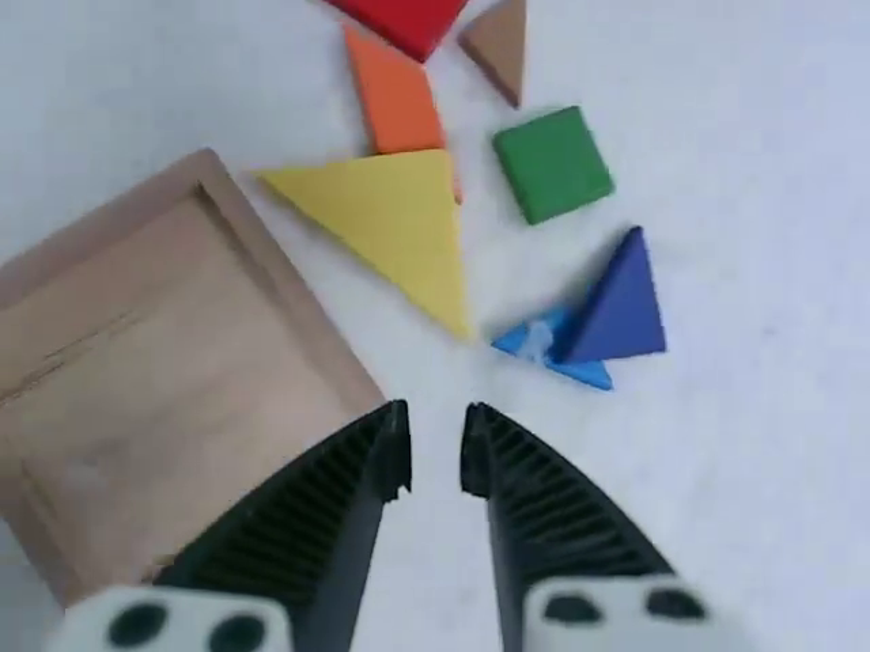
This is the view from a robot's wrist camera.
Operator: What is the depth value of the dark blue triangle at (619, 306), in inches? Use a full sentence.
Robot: The dark blue triangle at (619, 306) has a depth from the camera of 8.6 inches.
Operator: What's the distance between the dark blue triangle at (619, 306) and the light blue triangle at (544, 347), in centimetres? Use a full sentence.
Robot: The light blue triangle at (544, 347) lies at a distance from the dark blue triangle at (619, 306) of about 3.0 centimetres.
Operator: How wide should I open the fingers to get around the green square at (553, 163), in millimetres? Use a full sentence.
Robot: Edge to edge, the green square at (553, 163) spans 35 millimetres.
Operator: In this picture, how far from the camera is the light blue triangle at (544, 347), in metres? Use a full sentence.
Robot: The light blue triangle at (544, 347) lies at roughly 0.224 metres from the camera.
